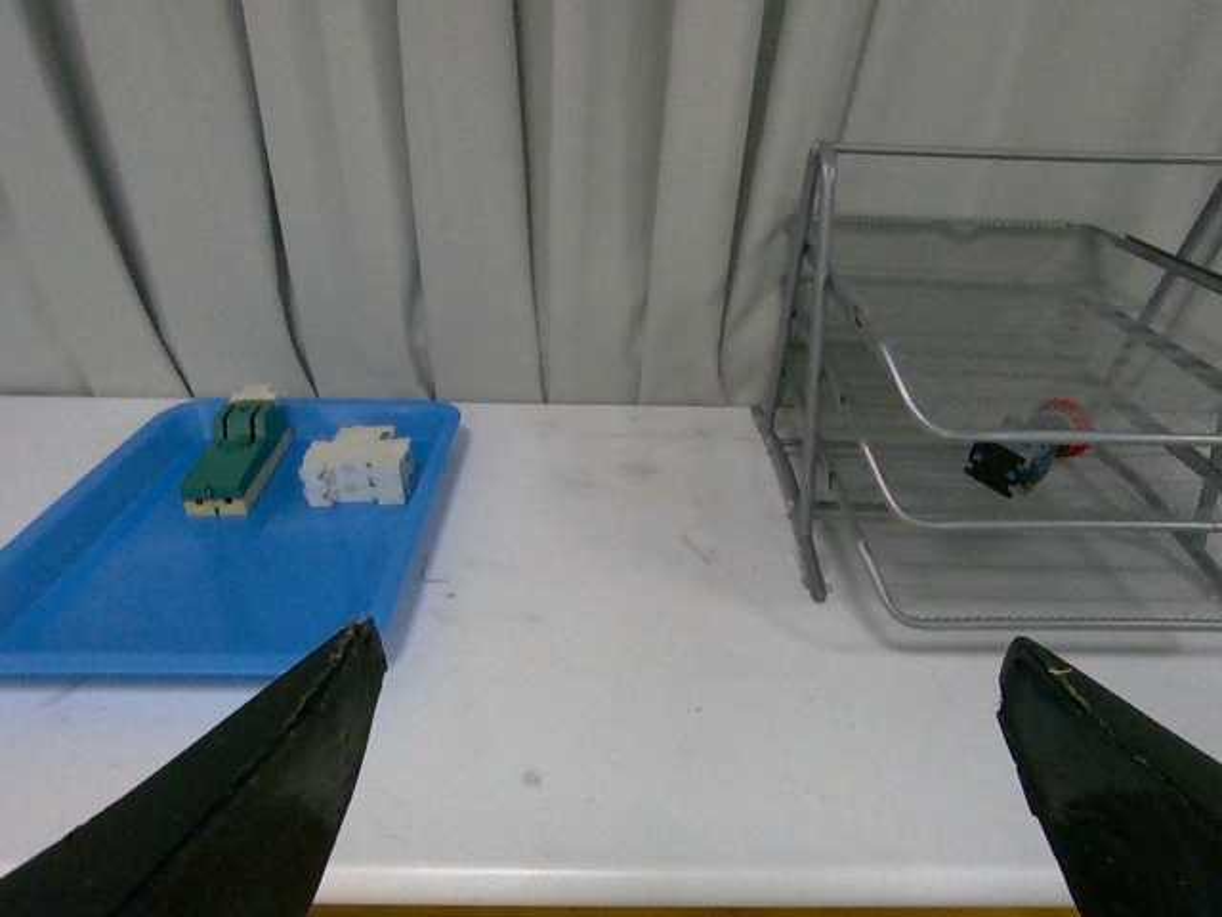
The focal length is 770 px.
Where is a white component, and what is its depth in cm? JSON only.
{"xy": [367, 467], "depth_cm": 56.6}
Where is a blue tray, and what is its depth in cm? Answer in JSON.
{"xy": [121, 583], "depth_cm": 51.5}
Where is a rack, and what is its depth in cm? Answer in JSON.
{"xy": [1062, 306], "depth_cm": 66.2}
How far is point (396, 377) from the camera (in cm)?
71.5
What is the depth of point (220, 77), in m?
0.573
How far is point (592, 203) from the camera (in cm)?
62.6
